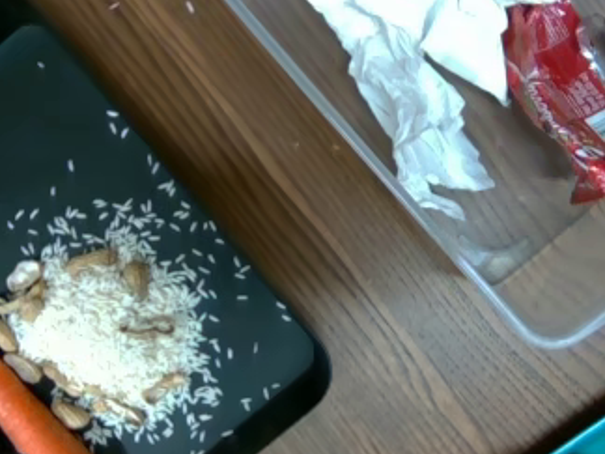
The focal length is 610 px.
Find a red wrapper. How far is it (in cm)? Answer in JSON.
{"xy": [559, 92], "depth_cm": 31.5}
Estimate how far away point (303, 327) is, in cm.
33.6
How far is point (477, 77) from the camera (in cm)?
30.0
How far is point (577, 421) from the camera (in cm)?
35.2
